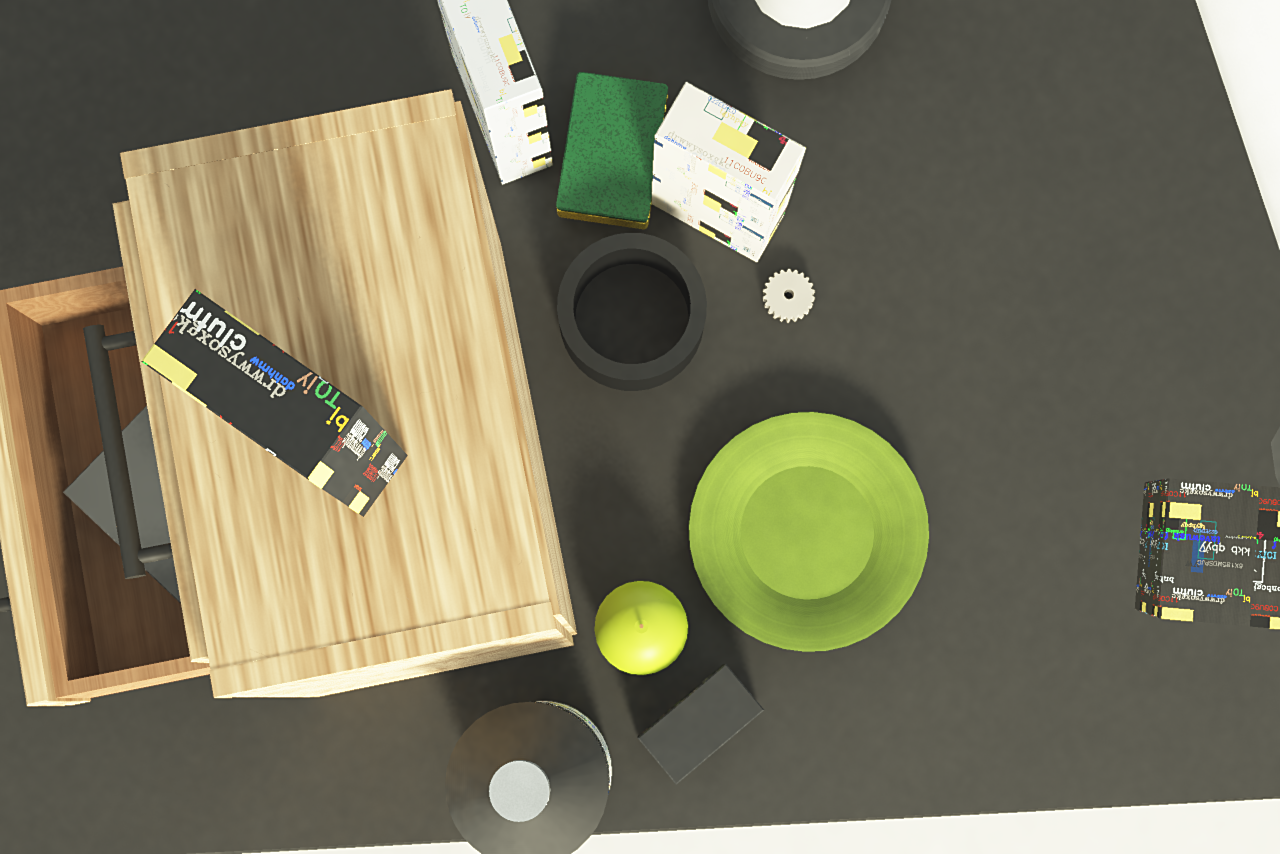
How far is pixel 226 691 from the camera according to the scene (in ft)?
3.311

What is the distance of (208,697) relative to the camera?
1343mm

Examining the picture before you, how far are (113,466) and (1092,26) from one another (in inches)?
28.78

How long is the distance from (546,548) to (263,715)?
40.0cm

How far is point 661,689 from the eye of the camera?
1.345 meters

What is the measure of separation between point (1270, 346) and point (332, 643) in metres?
0.697

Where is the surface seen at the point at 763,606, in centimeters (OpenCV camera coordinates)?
(8.0, 11.7, 134.2)

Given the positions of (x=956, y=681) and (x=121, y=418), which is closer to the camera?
(x=121, y=418)

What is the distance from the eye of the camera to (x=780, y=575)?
1.351 metres

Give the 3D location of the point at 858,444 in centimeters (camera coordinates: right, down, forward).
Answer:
(14.4, 1.2, 135.3)

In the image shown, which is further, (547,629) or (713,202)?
(713,202)

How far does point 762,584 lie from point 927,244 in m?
0.255

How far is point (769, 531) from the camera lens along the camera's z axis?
1355 mm

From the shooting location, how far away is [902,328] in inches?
54.22

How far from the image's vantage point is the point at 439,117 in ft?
3.435

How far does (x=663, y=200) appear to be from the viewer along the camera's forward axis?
1359 mm

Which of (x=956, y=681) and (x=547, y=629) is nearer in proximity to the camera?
(x=547, y=629)

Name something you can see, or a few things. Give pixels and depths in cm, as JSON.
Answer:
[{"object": "gear", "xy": [795, 289], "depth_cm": 137.0}]
